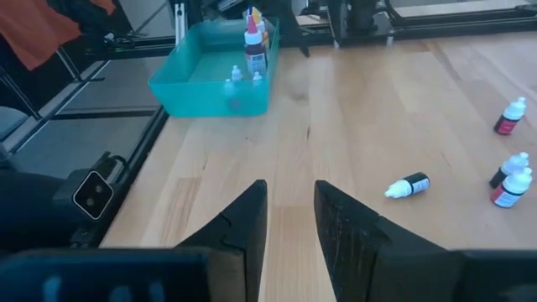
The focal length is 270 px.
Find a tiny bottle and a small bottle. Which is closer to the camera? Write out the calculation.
Tiny bottle: at (513, 112), depth: about 32.7 cm
Small bottle: at (409, 185), depth: about 28.9 cm
Comparison: 28.9 < 32.7
Closer to the camera: small bottle
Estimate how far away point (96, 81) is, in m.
2.431
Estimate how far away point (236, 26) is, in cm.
57.0
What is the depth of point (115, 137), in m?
1.759
